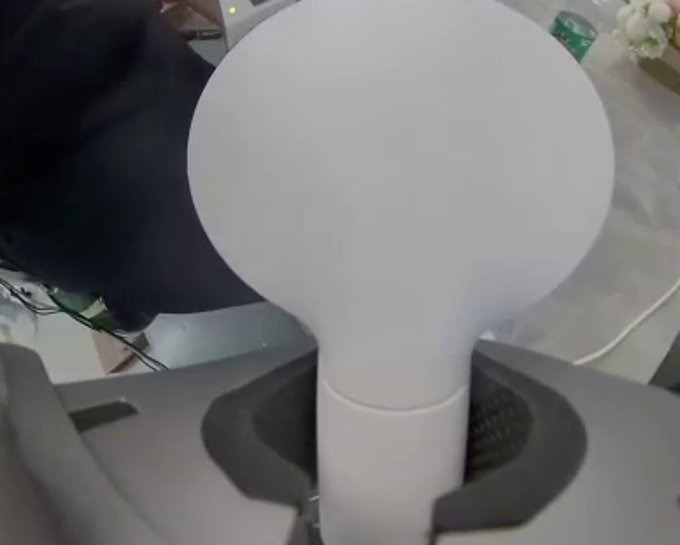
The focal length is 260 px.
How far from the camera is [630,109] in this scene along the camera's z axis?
229 mm

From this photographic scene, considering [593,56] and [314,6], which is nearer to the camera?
[314,6]

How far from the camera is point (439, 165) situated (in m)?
0.065

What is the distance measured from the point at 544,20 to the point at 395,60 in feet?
2.066

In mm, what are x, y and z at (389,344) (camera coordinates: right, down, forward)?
(15, 23, 84)

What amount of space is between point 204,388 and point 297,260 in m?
0.071

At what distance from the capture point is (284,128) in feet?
0.234

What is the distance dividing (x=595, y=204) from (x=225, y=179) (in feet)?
0.402

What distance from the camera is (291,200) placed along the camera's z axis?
7.7 centimetres

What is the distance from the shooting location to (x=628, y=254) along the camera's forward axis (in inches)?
9.18

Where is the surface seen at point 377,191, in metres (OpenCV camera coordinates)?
(0.010, -0.022, 0.071)

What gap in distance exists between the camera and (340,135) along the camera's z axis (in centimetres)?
6.8

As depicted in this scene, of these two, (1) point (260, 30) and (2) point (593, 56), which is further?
(2) point (593, 56)

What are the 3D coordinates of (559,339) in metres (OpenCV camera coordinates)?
(0.253, 0.096, 0.254)

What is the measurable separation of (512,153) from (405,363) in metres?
0.074

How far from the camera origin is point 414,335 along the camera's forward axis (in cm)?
8.2

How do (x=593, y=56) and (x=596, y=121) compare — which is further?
(x=593, y=56)

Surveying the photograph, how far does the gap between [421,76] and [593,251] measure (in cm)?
35.8

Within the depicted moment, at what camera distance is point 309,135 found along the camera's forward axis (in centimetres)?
7.0

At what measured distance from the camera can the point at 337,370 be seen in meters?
0.091
